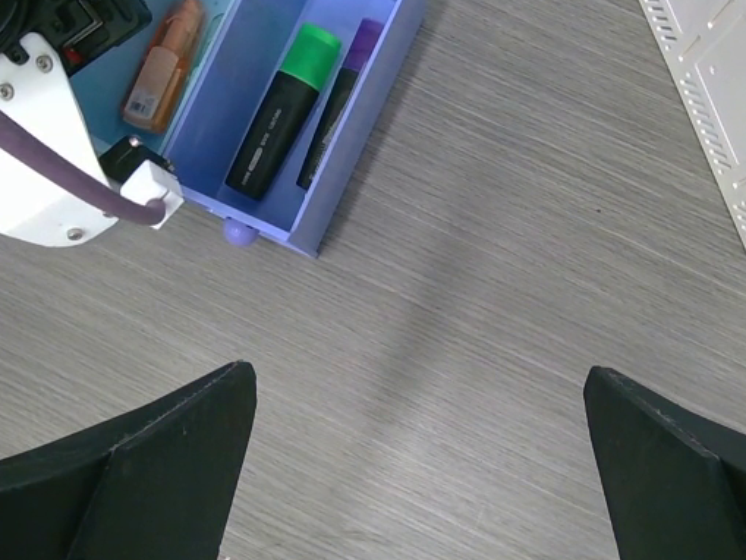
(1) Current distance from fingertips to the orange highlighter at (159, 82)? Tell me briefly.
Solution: From the fingertips, the distance to the orange highlighter at (159, 82) comes to 0.285 m.
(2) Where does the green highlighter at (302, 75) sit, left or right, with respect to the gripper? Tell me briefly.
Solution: In this image, the green highlighter at (302, 75) sits on the gripper's left.
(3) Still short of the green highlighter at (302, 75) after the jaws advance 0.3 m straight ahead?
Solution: No.
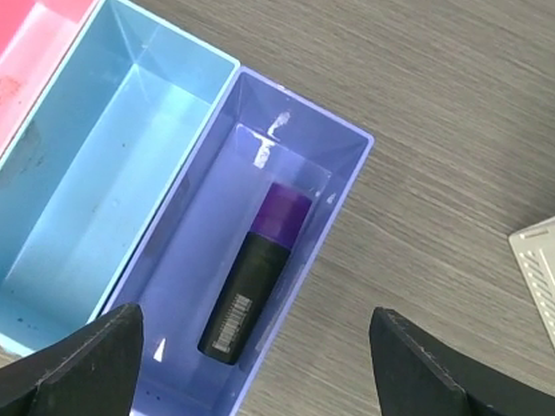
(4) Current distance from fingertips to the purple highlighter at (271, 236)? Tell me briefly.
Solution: From the fingertips, the distance to the purple highlighter at (271, 236) comes to 0.147 m.
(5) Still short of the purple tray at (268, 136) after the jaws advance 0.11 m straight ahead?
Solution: Yes.
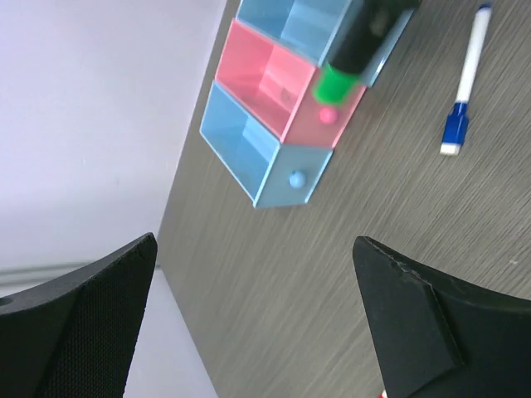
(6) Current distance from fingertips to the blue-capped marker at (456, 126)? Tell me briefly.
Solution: From the fingertips, the distance to the blue-capped marker at (456, 126) comes to 0.194 m.
